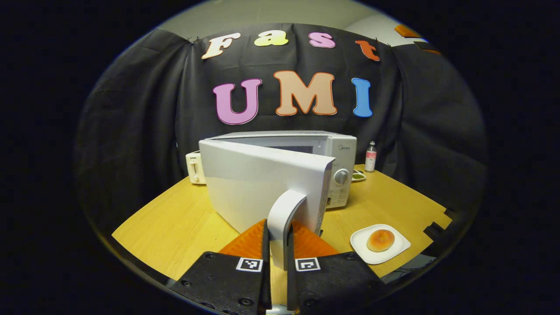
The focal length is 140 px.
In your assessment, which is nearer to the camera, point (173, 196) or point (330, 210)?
point (330, 210)

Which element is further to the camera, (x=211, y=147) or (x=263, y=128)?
(x=263, y=128)

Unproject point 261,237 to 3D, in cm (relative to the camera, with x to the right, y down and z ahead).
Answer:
(-1.5, 7.4, 9.9)

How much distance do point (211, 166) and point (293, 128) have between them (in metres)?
0.551

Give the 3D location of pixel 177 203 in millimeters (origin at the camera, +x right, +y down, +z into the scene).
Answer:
(-383, 188, 398)

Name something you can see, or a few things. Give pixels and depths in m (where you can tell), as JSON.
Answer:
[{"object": "door handle", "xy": [284, 218], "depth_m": 0.108}, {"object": "small white plate", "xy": [395, 253]}, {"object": "round bun", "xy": [380, 240], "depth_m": 0.190}, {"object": "microwave", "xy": [306, 151]}, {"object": "tabletop", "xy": [175, 223], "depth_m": 0.290}]

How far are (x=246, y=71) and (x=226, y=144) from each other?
0.717 meters

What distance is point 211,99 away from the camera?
0.703 m

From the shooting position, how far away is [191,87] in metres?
0.663

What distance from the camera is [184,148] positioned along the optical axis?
764 mm

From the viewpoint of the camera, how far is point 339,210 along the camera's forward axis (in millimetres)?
377

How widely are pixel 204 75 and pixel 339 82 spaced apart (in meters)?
0.843

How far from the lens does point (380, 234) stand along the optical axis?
20.7cm

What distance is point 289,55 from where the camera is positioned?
622mm

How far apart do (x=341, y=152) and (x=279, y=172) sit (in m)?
0.251

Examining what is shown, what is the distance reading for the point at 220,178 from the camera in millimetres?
247

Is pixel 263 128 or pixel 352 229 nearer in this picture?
pixel 352 229

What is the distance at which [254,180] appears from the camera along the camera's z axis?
16.7cm
